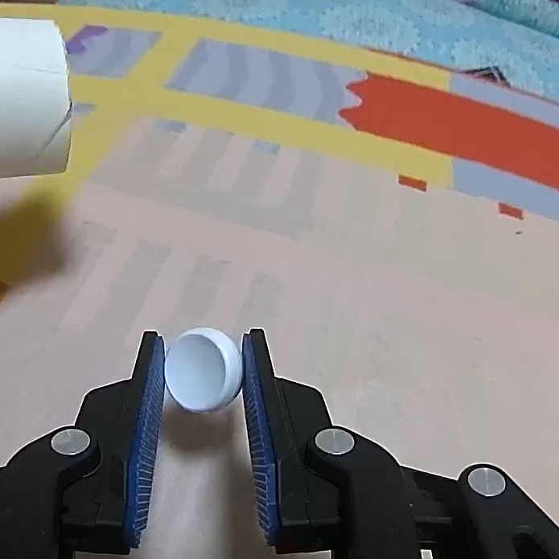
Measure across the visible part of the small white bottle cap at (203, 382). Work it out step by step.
True size ≈ 2.0 cm
Opposite edges: (203, 327), (203, 413)
Size in pixels = 413 − 327 = 86 px
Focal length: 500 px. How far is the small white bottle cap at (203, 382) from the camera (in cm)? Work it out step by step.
Distance = focal length × true size / size in pixels = 500 × 2.0 / 86 = 11.6 cm
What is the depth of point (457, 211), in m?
0.20
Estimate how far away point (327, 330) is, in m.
0.17
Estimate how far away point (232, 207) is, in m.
0.20
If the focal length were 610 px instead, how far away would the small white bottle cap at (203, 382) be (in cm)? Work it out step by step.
Distance = focal length × true size / size in pixels = 610 × 2.0 / 86 = 14.2 cm
